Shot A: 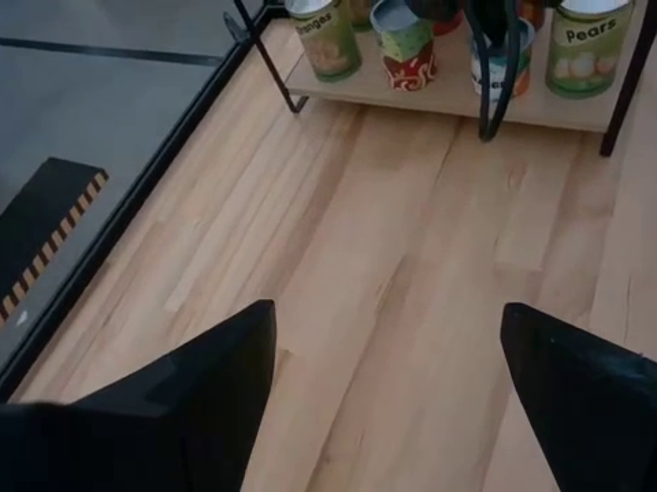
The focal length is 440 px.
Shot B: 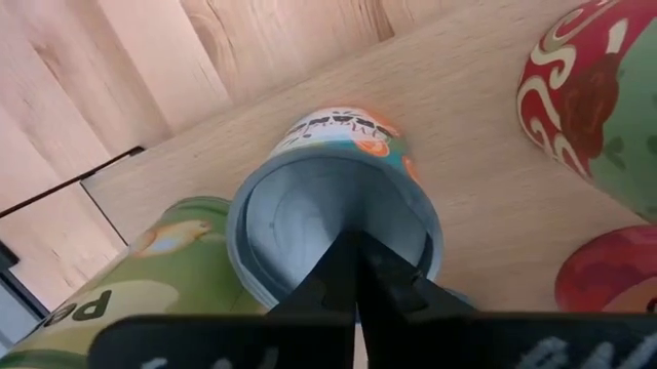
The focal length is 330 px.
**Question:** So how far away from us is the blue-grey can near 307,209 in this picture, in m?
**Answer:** Close to 0.105 meters.

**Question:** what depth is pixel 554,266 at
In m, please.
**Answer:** 0.163 meters, roughly.

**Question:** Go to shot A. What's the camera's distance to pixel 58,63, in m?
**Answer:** Around 3.047 meters.

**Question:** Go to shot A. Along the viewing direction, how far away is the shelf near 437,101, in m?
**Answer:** Somewhere near 0.505 meters.

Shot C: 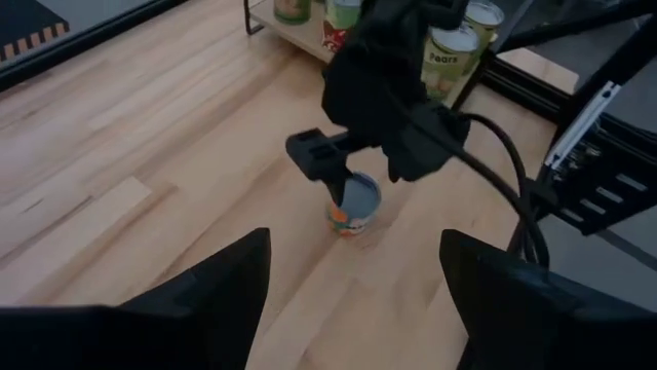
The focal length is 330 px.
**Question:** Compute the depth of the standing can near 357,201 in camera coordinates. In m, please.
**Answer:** Its depth is about 0.385 meters.

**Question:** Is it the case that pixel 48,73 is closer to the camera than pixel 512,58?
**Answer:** Yes.

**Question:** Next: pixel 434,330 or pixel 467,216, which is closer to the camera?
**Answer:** The closer one is pixel 434,330.

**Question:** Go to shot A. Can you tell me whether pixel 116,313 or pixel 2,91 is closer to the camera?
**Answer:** It looks like pixel 116,313 is nearer.

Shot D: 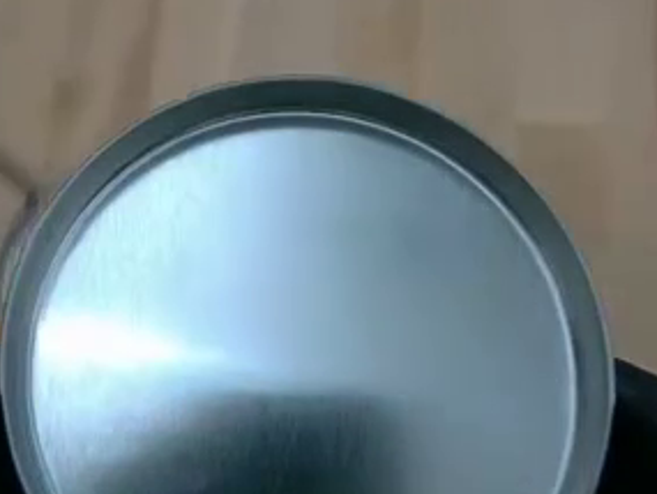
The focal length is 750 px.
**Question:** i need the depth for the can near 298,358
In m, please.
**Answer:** Depth: 0.080 meters.

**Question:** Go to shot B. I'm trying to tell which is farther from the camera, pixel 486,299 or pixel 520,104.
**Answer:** Pixel 486,299 is more distant.

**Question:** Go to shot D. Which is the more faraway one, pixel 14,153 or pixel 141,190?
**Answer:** It's pixel 14,153.

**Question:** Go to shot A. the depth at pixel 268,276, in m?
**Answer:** Roughly 0.515 meters from the viewpoint.

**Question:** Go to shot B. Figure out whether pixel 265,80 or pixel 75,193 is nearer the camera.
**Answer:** Looks like pixel 265,80.

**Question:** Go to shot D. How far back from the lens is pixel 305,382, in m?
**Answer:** 0.079 meters, roughly.

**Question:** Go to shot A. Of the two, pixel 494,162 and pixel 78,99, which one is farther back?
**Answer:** Pixel 78,99 is deeper.

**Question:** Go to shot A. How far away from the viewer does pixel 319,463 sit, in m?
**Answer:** 0.400 meters from the camera.

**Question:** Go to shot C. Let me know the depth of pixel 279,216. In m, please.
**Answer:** 0.450 meters from the camera.

